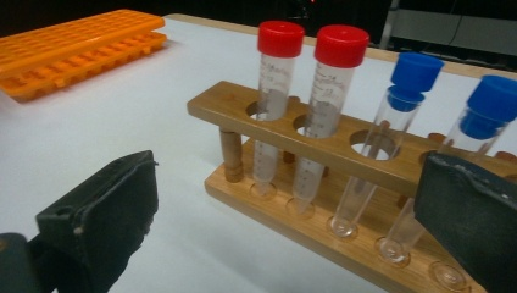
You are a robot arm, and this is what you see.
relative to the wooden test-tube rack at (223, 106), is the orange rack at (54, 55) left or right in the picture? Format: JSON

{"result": "left"}

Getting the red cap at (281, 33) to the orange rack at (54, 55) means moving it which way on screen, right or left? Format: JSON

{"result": "left"}

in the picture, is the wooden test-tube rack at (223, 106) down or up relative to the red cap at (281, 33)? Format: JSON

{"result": "down"}

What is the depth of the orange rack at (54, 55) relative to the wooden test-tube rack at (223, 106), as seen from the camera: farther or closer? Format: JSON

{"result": "farther"}

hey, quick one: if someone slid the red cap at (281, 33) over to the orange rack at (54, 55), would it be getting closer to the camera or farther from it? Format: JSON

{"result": "farther"}

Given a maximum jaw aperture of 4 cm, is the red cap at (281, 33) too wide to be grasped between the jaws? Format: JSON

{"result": false}

